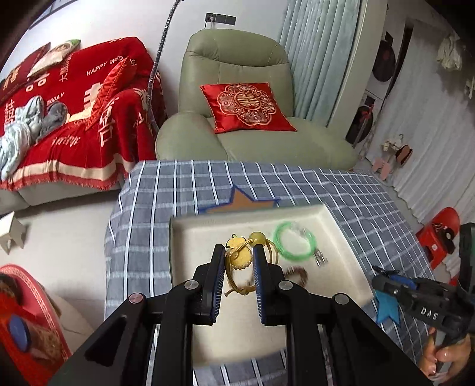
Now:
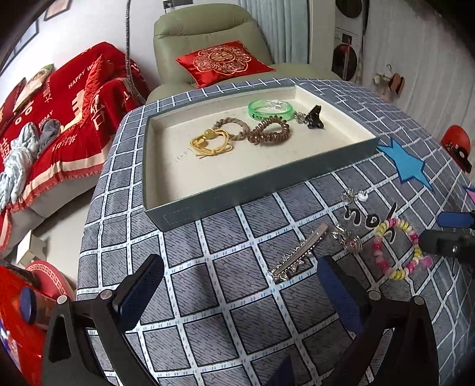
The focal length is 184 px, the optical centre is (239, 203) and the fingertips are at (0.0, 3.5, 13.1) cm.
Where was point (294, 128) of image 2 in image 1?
[311, 269]
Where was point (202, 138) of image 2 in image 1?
[230, 265]
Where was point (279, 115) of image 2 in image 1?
[301, 249]
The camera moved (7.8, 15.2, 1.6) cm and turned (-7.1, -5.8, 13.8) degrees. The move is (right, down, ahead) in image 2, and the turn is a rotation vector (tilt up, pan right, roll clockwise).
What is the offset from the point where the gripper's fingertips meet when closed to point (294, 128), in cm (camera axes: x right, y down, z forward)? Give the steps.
Same point in image 1: (311, 269)
Lens distortion: too large to triangulate
Estimated depth ~ 24.4 cm
Right of the camera ~ 8.0 cm
Down from the camera ~ -11.0 cm
From the fingertips = (right, down, depth) - fingertips = (8.0, -11.0, 24.4) - (0.0, 3.5, 13.1) = (8.0, -14.5, 11.3) cm
If I closed now, would that point be between the fingertips? no
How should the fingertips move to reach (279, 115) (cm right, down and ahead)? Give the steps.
Same point in image 1: (301, 249)
Lens distortion: too large to triangulate
Estimated depth ~ 24.1 cm
Right of the camera ~ 5.8 cm
Down from the camera ~ -12.8 cm
From the fingertips = (right, down, depth) - fingertips = (5.8, -12.8, 24.1) - (0.0, 3.5, 13.1) = (5.8, -16.3, 11.0) cm
If I closed now, would that point be between the fingertips? no
